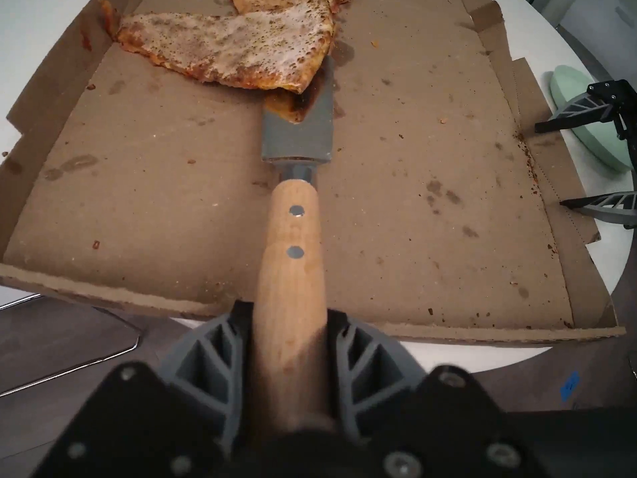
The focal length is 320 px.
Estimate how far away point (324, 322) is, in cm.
9.9
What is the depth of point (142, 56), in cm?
25.6
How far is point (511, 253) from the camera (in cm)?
24.9
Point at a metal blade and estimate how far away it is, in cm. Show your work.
Position in the image: (288, 140)
Opposite edges: (263, 108), (332, 110)
Apparent size = √((332 − 263)² + (110 − 108)²) = 69 px
Actual size ≈ 4.7 cm
Distance = focal length × actual size ÷ apparent size = 320 × 4.7 ÷ 69 = 21.8 cm
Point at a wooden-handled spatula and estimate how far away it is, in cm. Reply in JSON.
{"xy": [288, 366], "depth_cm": 8.8}
